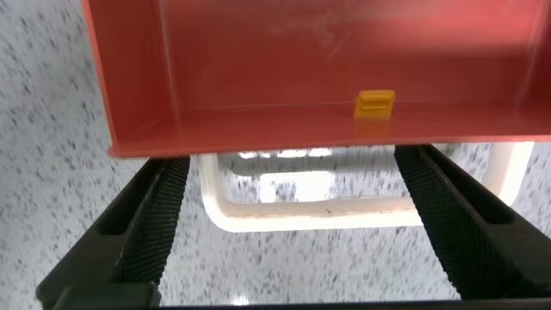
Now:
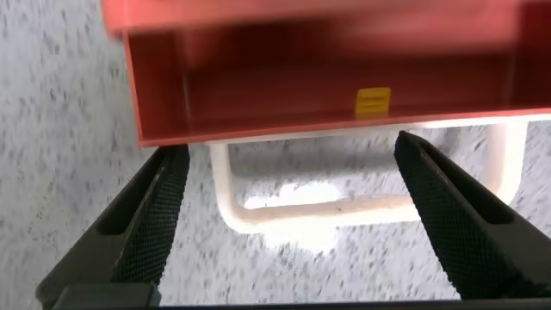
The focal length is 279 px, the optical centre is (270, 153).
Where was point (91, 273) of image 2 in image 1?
on the gripper
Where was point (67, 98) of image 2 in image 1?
out of view
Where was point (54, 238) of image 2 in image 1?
out of view
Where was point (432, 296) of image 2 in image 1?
hidden
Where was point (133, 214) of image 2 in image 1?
on the gripper
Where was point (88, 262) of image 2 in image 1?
on the gripper
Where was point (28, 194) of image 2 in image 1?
out of view
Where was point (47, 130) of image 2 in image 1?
out of view
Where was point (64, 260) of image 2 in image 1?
on the gripper
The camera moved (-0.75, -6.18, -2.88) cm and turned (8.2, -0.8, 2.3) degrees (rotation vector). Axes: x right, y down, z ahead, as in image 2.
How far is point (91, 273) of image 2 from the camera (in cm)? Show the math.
Match in image 1: it moves with the camera, so can't triangulate
Depth by eye ≈ 6.4 cm
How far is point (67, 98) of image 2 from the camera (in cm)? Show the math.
Match in image 1: out of view, so can't triangulate
Depth by eye ≈ 16.7 cm
